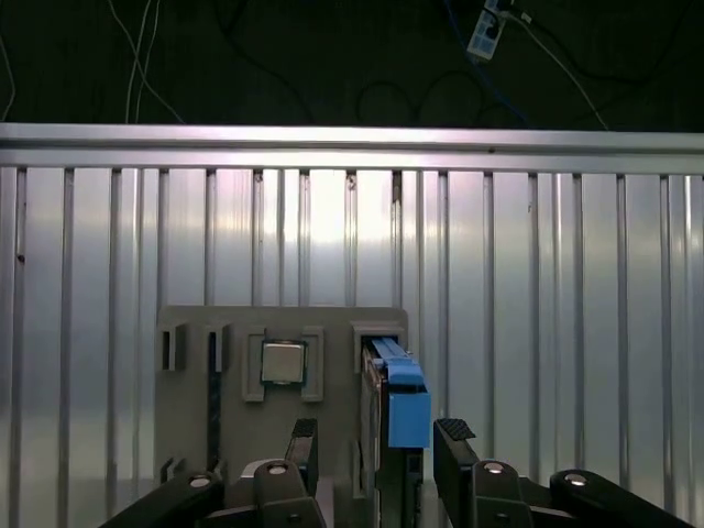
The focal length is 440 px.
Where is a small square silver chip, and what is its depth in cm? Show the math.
Position in the image: (282, 356)
Endpoints: (262, 362), (304, 362)
Size in pixels = 304 − 262 = 42 px
Actual size ≈ 3.3 cm
Depth = focal length × actual size / size in pixels = 440 × 3.3 / 42 = 34.6 cm
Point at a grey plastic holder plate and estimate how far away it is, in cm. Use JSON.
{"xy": [260, 411], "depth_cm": 35.8}
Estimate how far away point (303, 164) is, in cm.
37.6
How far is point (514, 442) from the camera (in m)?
0.375
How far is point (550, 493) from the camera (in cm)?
10.9
